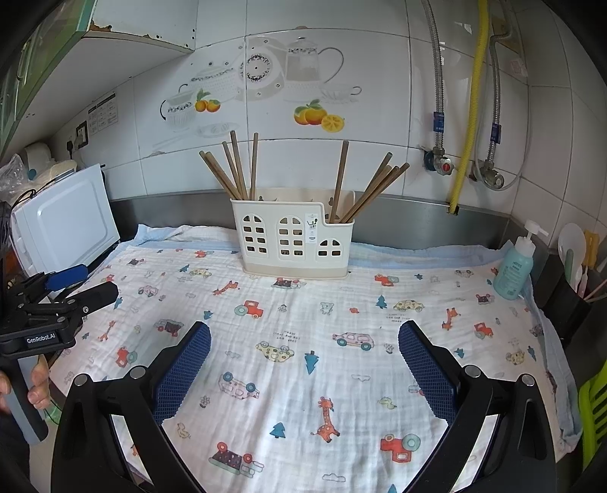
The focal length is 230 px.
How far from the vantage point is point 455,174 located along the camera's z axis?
405mm

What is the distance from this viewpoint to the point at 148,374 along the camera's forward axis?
0.064 metres

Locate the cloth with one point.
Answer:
(304,322)

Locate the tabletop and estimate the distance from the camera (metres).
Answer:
(404, 328), 0.106 metres

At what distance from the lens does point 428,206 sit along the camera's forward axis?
433 millimetres

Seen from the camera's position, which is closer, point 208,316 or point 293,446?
point 293,446

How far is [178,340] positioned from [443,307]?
417 mm

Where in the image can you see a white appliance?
[66, 223]

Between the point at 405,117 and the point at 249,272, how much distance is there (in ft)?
1.416

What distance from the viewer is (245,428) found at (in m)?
0.193

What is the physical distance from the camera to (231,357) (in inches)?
10.73

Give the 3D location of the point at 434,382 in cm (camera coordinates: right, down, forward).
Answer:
(5.1, 4.8, 7.1)

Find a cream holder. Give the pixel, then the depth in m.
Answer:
(290, 242), 0.373 m

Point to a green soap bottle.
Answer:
(514, 265)

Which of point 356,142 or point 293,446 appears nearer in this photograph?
point 293,446

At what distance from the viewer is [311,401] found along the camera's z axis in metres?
0.224

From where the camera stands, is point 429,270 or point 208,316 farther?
point 429,270

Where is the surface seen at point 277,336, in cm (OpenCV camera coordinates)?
(-3.4, 10.6, 30.2)

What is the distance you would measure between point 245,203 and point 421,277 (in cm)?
34.1

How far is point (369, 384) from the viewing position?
0.238 metres

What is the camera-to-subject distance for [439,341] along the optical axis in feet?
0.912

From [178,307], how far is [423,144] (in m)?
0.551
